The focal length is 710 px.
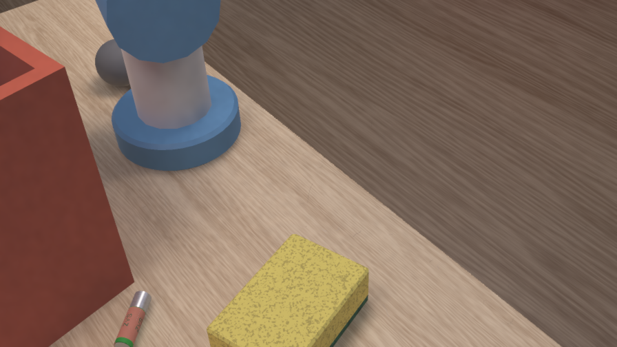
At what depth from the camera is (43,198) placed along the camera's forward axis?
19.39 inches

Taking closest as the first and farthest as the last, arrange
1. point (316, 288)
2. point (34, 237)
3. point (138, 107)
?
point (34, 237)
point (316, 288)
point (138, 107)

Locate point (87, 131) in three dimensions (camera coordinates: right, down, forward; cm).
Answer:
(-23.9, -4.6, 76.4)

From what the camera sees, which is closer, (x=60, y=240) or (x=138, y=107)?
(x=60, y=240)

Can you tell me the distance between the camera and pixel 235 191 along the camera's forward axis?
68.6 centimetres

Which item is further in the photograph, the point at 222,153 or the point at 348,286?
the point at 222,153

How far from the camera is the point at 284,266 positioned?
563 millimetres

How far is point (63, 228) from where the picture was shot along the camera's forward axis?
519mm

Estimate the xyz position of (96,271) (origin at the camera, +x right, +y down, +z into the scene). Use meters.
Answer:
(-0.169, 0.078, 0.565)

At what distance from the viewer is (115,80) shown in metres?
0.797

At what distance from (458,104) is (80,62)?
45.47 inches

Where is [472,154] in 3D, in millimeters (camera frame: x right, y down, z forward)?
(386, -45, 1666)

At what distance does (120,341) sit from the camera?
1.791 ft

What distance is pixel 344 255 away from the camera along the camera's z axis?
0.620m

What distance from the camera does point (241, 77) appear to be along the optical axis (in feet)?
6.362

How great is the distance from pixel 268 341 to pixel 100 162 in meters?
0.313

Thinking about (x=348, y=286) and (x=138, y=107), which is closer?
(x=348, y=286)

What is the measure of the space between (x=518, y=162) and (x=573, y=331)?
0.465 m

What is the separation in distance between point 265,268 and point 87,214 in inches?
5.61

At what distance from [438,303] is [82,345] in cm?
28.7

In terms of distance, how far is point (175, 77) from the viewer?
26.28 inches

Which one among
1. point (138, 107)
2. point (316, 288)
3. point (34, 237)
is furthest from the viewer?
point (138, 107)

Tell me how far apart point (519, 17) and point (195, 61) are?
1655mm
